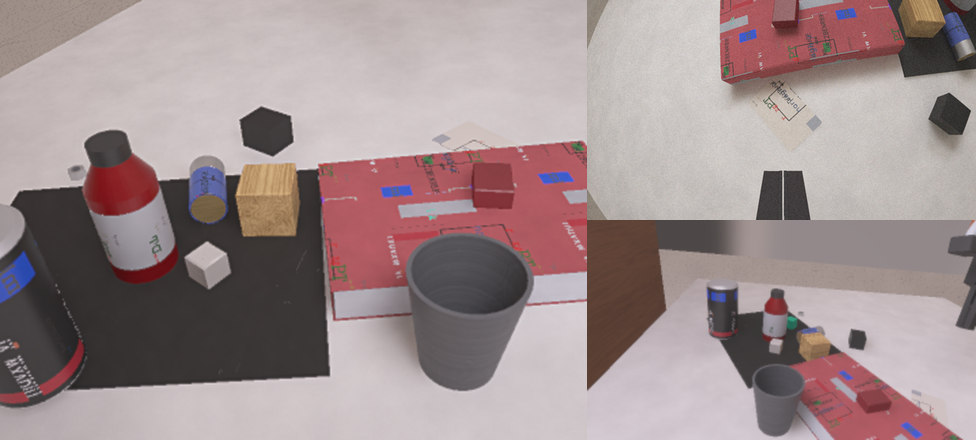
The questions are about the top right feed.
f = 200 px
How far does the TCP still need to travel forward to reach the level of the cube at <921, 18>? [centimeters] Round it. Digits only.
Answer:
10
How far does the TCP still need to travel forward to reach the level of the book? [centimeters] Round it. Digits only.
Answer:
14
How far does the TCP still need to travel forward to reach the level of the block at <785, 14>? [centimeters] Round it. Digits only.
Answer:
14
How far does the TCP still need to travel forward to reach the level of the battery? [centimeters] Round it. Digits only.
Answer:
9
Does the battery appear on the right-hand side relative to the gripper? Reply YES or NO.
Answer:
YES
